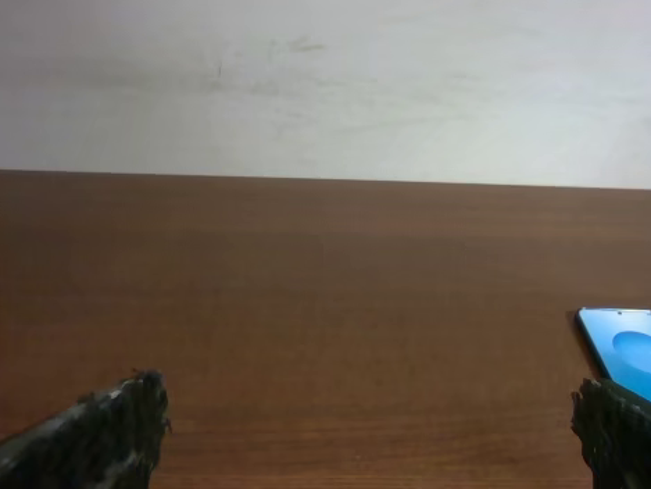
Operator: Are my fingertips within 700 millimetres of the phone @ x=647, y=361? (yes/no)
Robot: yes
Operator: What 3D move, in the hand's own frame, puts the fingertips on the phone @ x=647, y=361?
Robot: right by 204 millimetres; down by 159 millimetres; forward by 193 millimetres
